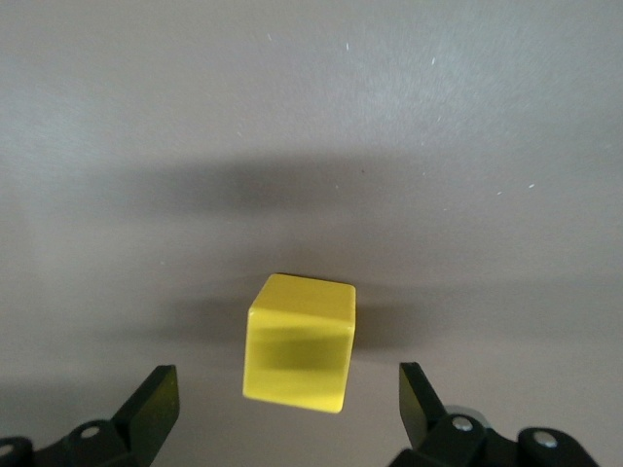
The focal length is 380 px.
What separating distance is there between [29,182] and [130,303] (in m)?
0.09

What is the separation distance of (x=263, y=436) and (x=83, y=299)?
0.15 m

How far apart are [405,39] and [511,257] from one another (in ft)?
0.41

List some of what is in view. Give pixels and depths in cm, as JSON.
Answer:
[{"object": "block", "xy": [300, 343], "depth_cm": 17.8}]

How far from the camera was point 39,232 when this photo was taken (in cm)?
22.7

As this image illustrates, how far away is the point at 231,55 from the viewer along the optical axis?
18.9 centimetres

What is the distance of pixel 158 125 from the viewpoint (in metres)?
0.20

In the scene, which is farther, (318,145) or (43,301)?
(43,301)

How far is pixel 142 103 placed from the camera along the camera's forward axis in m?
0.20

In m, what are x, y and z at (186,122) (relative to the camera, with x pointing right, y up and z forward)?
(-0.068, 0.060, 0.200)

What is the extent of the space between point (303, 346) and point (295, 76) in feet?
0.44

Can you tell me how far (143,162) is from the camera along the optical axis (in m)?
0.21

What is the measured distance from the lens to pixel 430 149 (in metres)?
0.19

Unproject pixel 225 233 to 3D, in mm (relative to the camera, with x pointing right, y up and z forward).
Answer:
(-50, 1, 214)

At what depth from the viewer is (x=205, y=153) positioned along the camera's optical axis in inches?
8.00

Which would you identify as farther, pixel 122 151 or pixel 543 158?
pixel 122 151

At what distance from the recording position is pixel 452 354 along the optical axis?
21.7 centimetres

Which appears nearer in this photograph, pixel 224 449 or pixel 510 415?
pixel 510 415
